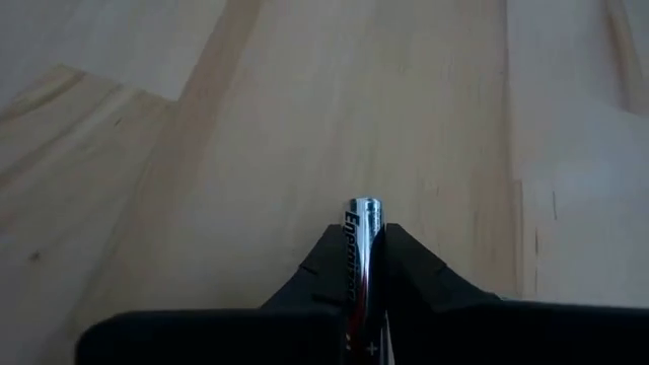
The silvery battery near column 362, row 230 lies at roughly 93 millimeters from the camera.
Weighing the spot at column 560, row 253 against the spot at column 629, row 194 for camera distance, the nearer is the spot at column 560, row 253.
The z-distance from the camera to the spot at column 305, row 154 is 120 millimeters.
